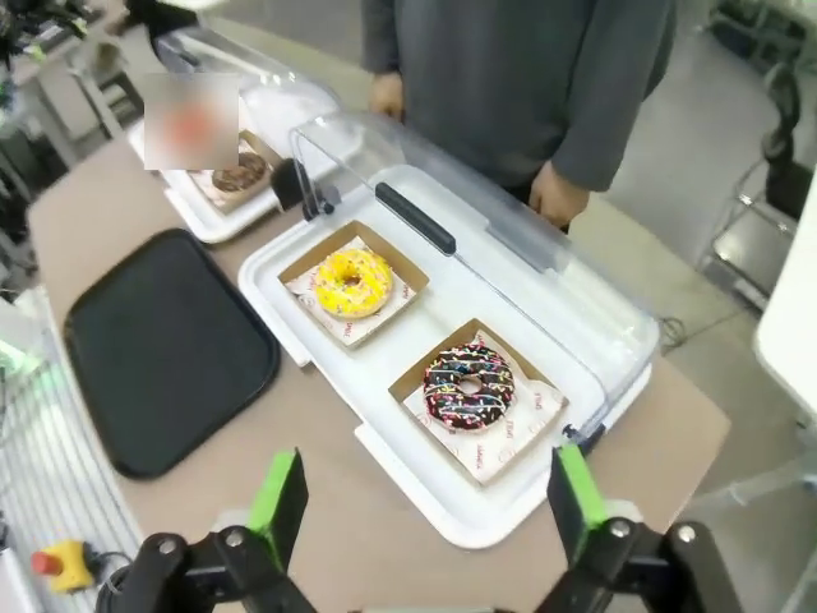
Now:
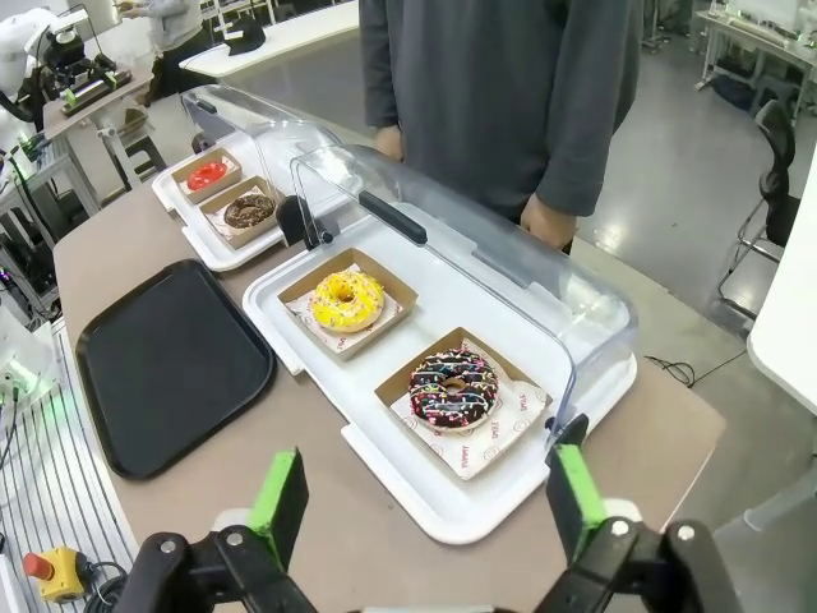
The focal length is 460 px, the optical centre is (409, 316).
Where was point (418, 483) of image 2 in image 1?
[434, 485]
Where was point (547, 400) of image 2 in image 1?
[563, 402]
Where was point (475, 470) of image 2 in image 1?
[491, 472]
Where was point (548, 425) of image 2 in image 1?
[566, 432]
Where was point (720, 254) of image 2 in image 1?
[714, 209]
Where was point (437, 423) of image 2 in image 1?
[453, 424]
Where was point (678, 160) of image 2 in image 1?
[675, 107]
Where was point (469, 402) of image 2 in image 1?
[486, 405]
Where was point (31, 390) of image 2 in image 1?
[17, 368]
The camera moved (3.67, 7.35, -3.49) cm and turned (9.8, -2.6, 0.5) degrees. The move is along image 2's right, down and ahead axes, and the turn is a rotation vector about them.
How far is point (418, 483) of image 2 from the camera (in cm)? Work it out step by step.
Same point in image 1: (434, 485)
Lens distortion: too large to triangulate
Estimated depth ≈ 43.1 cm
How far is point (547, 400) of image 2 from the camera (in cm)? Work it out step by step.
Same point in image 1: (563, 402)
Lens distortion: small
Corrected for the turn = (563, 402) rotated by (-9.8, 2.6, -0.5) degrees = (596, 488)
Disparity in y = 488 − 400 = 88 px
Pixels from centre = 488 − 316 = 172 px
Depth = (focal length × move down − pixels from centre × move ahead) / disparity = (460 × 7.35 − 172 × (-3.49)) / 88 = (3381 − (-600.28)) / 88 = 3981.28 / 88 = 45.2 cm
